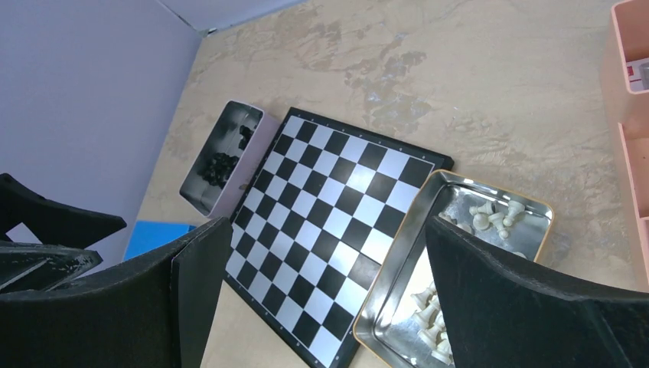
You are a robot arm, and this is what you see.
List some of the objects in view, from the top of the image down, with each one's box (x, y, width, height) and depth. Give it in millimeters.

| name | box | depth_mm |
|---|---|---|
| pink box | [179, 101, 101, 118] | 588 |
| black and white chessboard | [226, 108, 227, 259] | 435 |
| black chess piece | [238, 126, 15, 24] | 585 |
| metal tray | [354, 170, 200, 198] | 354 |
| white chess piece | [503, 200, 22, 27] | 315 |
| white chess piece | [469, 202, 25, 14] | 328 |
| white chess piece | [488, 212, 22, 27] | 321 |
| white chess piece | [473, 213, 17, 18] | 334 |
| white chess piece | [410, 288, 24, 22] | 335 |
| white chess piece | [413, 304, 24, 24] | 327 |
| white chess piece | [418, 325, 22, 25] | 318 |

